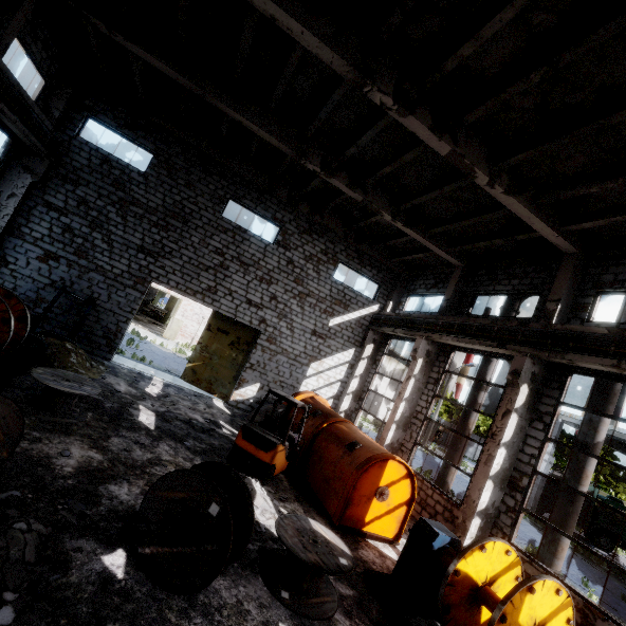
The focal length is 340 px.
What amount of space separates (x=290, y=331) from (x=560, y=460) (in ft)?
156

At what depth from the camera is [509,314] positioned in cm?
1382

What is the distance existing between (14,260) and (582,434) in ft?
67.0

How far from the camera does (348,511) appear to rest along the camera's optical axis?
8.97m

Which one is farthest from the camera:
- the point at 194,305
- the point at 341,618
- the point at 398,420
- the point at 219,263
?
the point at 194,305

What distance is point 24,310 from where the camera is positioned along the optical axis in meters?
8.51

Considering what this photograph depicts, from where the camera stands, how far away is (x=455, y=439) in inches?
524

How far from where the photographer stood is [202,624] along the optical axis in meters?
4.42

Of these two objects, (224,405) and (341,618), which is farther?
(224,405)

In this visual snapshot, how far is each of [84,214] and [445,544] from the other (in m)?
16.5

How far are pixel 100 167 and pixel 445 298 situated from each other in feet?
51.6

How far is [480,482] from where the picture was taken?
32.4ft

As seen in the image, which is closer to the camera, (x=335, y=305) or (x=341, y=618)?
(x=341, y=618)

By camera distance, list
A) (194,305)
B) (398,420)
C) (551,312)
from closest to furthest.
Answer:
(551,312) → (398,420) → (194,305)

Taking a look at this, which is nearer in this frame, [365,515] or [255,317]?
[365,515]

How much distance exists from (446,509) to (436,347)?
20.0ft

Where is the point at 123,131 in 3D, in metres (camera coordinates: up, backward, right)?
(7.71, -14.16, -8.09)

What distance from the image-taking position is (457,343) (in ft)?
42.4

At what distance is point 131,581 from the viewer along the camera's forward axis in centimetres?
451

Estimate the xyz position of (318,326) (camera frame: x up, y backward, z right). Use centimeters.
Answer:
(-71, -1775, 29)

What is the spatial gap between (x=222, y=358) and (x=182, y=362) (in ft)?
28.6

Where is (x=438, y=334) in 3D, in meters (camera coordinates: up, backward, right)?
(-0.88, -13.76, 5.02)

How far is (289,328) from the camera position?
56.4ft
